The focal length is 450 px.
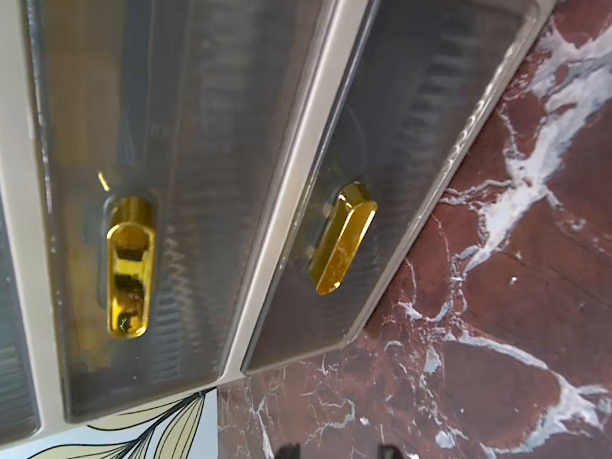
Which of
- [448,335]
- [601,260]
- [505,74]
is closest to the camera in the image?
[601,260]

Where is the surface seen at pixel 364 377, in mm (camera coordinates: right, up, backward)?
(36, -82, -269)

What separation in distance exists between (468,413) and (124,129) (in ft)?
0.547

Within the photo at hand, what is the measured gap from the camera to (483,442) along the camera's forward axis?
0.595ft

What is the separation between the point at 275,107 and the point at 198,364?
121 millimetres

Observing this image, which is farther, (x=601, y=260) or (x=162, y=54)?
(x=601, y=260)

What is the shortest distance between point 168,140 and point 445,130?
10.1 centimetres

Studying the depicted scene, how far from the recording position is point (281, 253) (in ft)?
0.573

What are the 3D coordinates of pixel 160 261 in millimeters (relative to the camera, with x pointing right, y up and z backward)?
(-48, -9, -154)

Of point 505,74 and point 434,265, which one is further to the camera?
point 434,265

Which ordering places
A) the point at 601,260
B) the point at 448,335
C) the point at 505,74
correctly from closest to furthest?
the point at 601,260 < the point at 505,74 < the point at 448,335

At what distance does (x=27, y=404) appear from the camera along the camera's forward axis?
17.9 cm

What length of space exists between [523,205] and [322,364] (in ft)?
0.661

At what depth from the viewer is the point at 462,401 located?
19.2 cm

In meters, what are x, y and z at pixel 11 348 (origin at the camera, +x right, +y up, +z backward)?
(-0.098, -0.037, -0.158)

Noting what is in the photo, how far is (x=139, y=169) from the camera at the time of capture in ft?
0.424

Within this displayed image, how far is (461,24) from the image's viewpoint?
13.5cm

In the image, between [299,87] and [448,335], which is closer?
[299,87]

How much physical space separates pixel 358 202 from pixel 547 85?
77 mm

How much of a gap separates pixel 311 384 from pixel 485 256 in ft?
0.663

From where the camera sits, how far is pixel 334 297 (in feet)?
0.716

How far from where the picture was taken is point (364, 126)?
0.148 metres

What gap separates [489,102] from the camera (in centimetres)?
16.7
